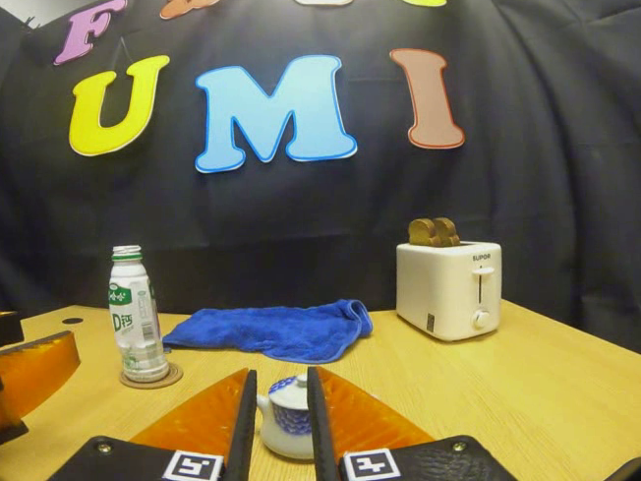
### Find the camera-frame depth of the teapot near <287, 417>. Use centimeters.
20.0 centimeters or so.

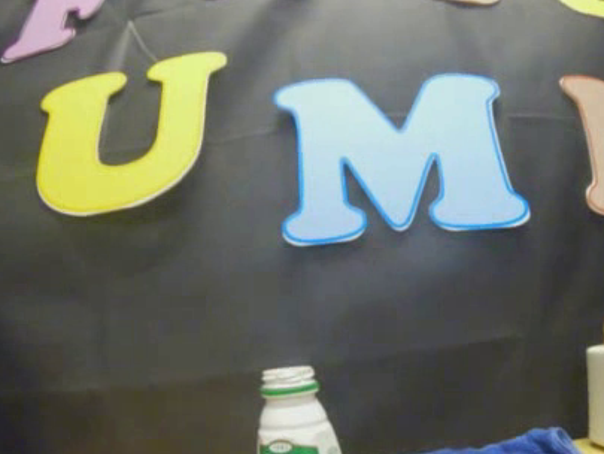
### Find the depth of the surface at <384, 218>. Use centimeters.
68.0 centimeters or so.

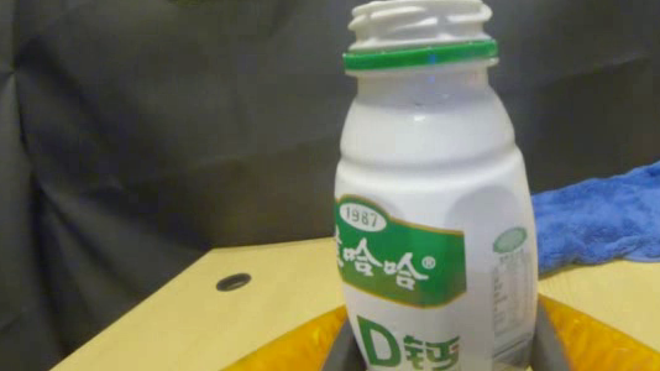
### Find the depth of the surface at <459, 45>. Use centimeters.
8.0 centimeters or so.

